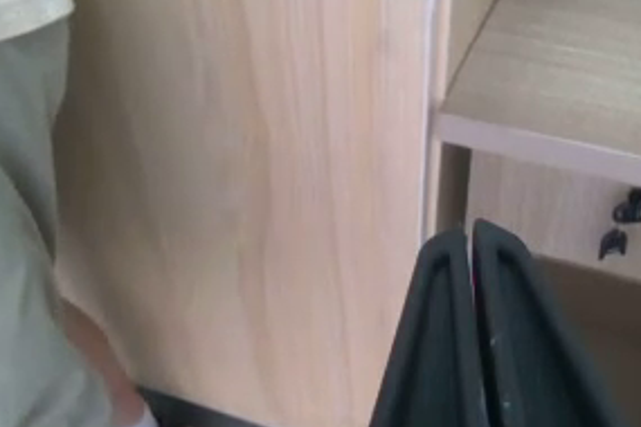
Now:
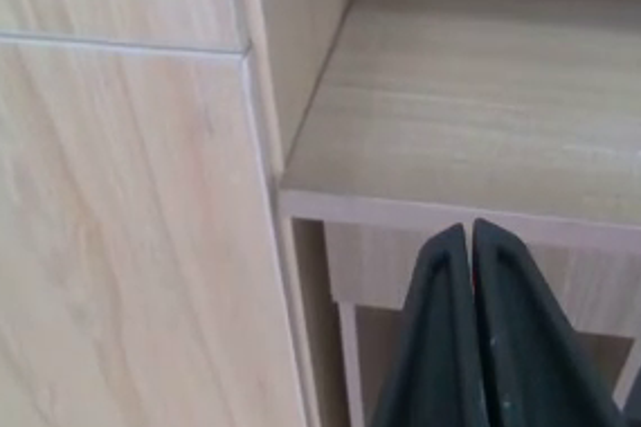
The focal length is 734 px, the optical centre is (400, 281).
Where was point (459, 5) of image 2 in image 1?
out of view
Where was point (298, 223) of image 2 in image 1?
[447, 148]
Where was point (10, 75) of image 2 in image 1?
out of view
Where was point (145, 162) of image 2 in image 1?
[321, 74]
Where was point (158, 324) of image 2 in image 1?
[299, 236]
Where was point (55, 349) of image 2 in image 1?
[200, 251]
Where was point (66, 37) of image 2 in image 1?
out of view
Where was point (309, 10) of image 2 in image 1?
out of view
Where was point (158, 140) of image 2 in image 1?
[338, 53]
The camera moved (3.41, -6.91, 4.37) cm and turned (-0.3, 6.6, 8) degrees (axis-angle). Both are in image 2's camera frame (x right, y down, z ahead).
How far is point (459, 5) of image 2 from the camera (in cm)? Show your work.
Same point in image 1: out of view, so can't triangulate
Depth by eye ≈ 72.8 cm
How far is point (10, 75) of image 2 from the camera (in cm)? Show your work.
Same point in image 1: out of view, so can't triangulate
Depth by eye ≈ 49.7 cm
